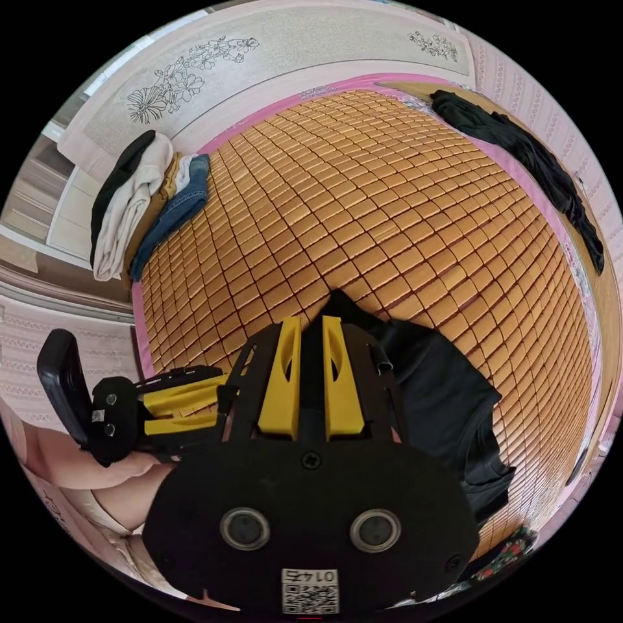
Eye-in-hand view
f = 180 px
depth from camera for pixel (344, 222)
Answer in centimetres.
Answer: 26.4 cm
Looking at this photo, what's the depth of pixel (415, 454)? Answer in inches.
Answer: 1.7 in
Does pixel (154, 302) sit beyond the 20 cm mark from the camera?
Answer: yes
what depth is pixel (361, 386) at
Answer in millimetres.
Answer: 72 mm
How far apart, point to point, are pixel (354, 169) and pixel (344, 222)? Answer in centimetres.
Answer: 13.8 cm
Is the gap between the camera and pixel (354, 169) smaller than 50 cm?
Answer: yes
